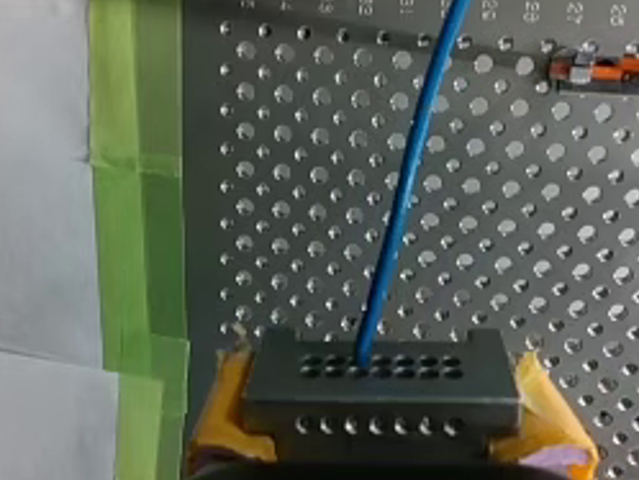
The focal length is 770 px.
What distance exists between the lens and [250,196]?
1.369 feet

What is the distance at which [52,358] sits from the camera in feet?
1.524

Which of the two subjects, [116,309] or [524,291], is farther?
[116,309]

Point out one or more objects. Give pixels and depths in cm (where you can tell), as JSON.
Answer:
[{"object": "connector", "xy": [381, 373]}, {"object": "orange-tipped clip", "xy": [622, 73], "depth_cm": 22.1}, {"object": "blue cable", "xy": [406, 186]}]

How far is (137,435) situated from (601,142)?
0.309 m

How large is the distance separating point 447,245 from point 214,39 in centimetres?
16.0

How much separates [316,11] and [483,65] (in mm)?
87

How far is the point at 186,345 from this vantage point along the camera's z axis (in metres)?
0.444

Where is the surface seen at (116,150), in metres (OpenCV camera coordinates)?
(-0.109, -0.048, 0.427)

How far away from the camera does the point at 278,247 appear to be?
421 mm

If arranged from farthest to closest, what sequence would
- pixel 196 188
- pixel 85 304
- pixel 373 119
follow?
pixel 85 304, pixel 196 188, pixel 373 119

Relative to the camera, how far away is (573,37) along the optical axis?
0.368 m

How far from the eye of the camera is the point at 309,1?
389 millimetres

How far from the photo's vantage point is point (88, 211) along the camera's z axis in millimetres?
438

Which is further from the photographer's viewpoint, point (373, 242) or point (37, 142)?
point (37, 142)

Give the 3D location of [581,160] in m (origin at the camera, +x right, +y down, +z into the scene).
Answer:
(0.130, -0.040, 0.379)

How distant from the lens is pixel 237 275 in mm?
429

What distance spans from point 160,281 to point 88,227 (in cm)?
4.9
